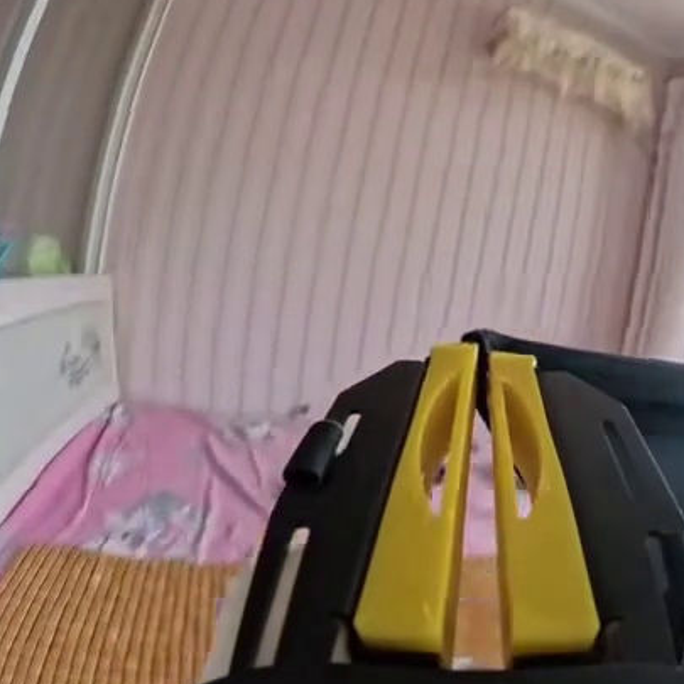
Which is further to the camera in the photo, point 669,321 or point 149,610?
point 669,321

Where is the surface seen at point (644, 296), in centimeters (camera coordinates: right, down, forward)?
(174.0, -27.7, 236.6)

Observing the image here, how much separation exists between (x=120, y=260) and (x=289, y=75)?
113.4cm

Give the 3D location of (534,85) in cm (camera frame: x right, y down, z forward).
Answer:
(97.0, -143.0, 222.8)

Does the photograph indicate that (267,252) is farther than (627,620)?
Yes

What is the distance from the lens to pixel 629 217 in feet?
8.041

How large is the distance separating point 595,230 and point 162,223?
7.573 ft

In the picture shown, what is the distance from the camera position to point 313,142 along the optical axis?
214.8 centimetres

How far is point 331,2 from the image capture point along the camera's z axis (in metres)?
2.020

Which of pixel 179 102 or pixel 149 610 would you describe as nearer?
pixel 149 610

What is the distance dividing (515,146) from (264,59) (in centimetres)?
135.5

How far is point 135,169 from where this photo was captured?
207.0 centimetres

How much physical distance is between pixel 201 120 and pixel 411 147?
3.292 feet

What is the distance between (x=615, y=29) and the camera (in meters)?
2.214

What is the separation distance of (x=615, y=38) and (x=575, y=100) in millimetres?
599

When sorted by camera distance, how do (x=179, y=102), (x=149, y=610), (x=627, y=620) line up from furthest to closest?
1. (x=179, y=102)
2. (x=149, y=610)
3. (x=627, y=620)

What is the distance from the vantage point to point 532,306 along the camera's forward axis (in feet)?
8.135

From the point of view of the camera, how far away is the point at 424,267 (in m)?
2.342

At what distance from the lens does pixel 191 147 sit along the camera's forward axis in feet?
6.830

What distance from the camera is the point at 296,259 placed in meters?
2.243

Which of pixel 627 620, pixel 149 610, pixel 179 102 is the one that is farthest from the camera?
pixel 179 102

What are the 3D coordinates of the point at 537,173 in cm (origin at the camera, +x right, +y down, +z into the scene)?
(102.3, -93.8, 233.2)

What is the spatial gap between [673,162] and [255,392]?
8.906ft
